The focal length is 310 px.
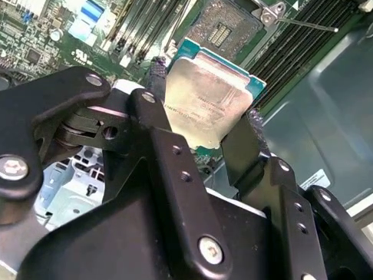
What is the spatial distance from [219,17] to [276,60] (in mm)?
66

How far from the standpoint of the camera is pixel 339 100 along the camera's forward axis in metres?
0.240

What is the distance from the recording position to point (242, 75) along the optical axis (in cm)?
14.2

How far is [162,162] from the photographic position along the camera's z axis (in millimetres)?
79

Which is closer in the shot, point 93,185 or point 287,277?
point 287,277

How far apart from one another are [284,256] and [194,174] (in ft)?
0.096

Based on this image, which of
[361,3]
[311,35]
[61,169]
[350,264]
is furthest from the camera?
[61,169]

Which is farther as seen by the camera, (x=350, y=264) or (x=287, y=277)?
(x=350, y=264)

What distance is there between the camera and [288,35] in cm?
26.1

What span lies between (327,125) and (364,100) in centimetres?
3.1

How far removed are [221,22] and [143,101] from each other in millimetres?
178

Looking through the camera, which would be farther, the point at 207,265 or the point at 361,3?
the point at 361,3

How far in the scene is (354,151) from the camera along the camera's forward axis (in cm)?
20.4

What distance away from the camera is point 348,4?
238 mm

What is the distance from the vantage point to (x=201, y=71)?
135mm

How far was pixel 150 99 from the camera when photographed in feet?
0.360

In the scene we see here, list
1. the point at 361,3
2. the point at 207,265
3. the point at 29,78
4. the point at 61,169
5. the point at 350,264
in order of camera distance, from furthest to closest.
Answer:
the point at 61,169 > the point at 29,78 > the point at 361,3 > the point at 350,264 > the point at 207,265

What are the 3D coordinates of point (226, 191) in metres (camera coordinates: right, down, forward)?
(0.041, 0.052, 0.314)

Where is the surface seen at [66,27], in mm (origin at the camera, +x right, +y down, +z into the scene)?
(-105, -99, 259)

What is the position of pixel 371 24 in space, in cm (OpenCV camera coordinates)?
(14.8, -9.3, 24.2)

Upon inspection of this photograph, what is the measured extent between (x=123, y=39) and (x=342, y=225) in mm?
223

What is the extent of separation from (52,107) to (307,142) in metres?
0.212

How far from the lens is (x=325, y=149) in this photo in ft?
0.745
